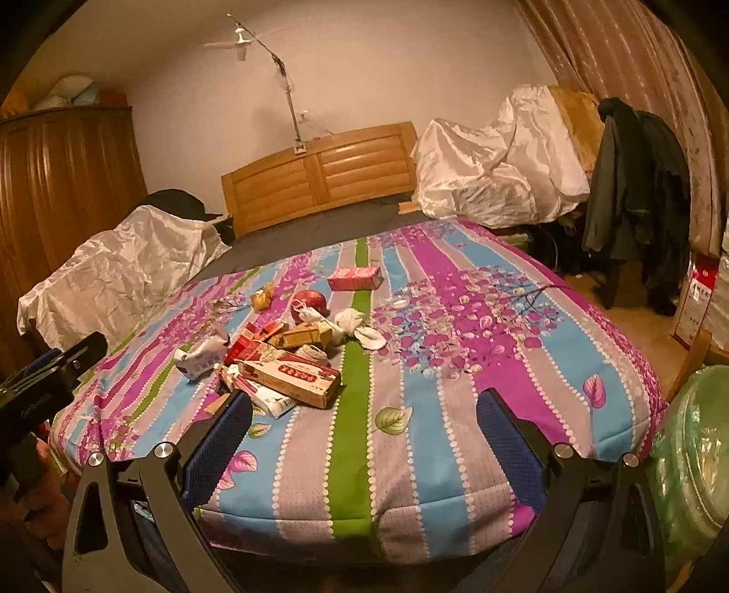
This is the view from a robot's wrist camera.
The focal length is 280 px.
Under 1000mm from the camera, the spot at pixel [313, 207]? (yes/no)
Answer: no
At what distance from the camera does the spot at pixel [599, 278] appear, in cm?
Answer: Somewhere near 127cm.
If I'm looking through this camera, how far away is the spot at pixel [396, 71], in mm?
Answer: 1487mm.
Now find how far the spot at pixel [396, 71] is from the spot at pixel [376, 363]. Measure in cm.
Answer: ~213cm
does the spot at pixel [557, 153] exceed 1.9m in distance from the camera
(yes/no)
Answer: no
